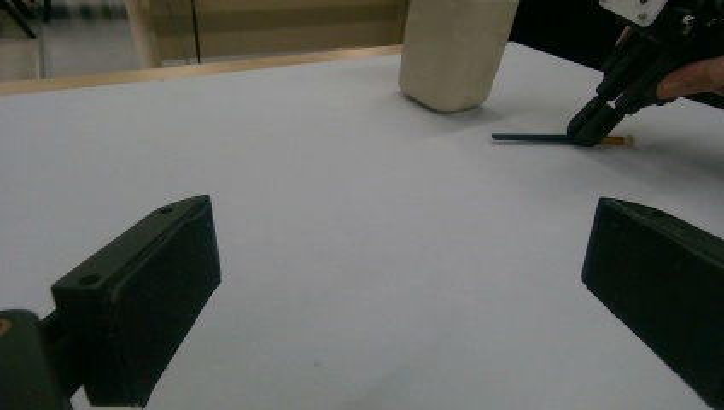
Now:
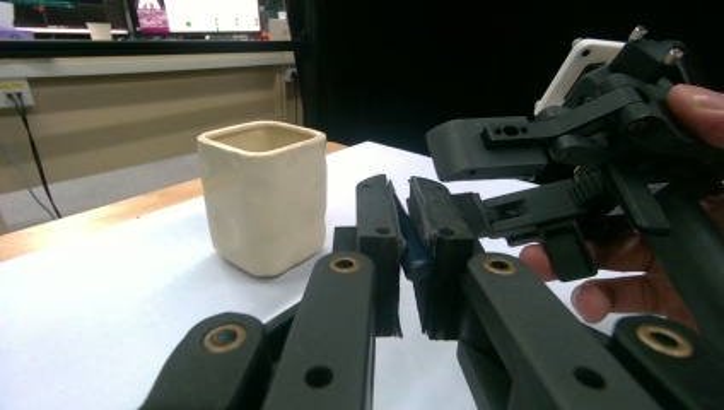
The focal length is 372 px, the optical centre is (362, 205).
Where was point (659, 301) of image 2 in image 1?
out of view
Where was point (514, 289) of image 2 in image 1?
on the gripper
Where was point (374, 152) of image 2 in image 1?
[521, 52]
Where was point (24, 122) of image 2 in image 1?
out of view
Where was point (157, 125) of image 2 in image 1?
[291, 16]
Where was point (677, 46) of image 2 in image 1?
out of view
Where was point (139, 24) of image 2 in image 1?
out of view
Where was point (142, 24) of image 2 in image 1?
out of view
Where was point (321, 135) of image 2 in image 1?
out of view
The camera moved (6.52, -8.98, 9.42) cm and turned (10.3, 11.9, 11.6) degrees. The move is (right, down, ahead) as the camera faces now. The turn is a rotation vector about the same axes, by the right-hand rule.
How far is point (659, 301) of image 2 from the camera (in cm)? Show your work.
In image 1: out of view, so can't triangulate
Depth by eye ≈ 18.2 cm
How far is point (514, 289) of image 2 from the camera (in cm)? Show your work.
In image 1: it moves with the camera, so can't triangulate
Depth by eye ≈ 6.8 cm
